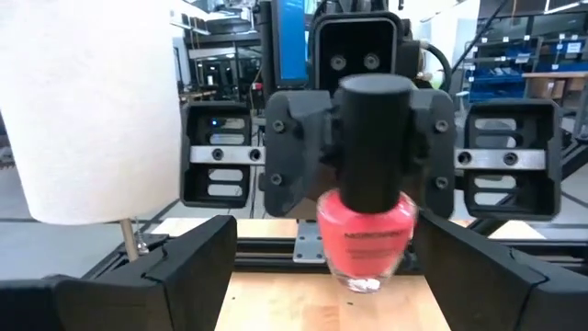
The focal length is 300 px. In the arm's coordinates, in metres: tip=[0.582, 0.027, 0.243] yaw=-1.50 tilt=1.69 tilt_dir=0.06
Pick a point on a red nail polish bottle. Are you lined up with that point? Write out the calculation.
Red nail polish bottle: at (368, 233)
Going straight down, the gripper lands at: (324, 220)
Gap right in the image: about 0.009 m
Gap up in the image: about -0.028 m
Image right, in the arm's axes = (cos(yaw), sin(yaw)) = (cos(-1.50), sin(-1.50)) = (0.071, -0.997)
Image up, in the arm's axes = (-sin(yaw), cos(yaw)) = (0.997, 0.071)
Move = gap right * image right + gap up * image up = 0.009 * (0.071, -0.997) + (-0.028) * (0.997, 0.071) = (-0.027, -0.011) m
Goal = tip + move = (0.582, 0.027) + (-0.027, -0.011) = (0.555, 0.016) m
Distance to move = sqrt((-0.027)^2 + (-0.011)^2) = 0.029 m
Lined up (within 0.02 m)? 0.029 >= 0.02, so no
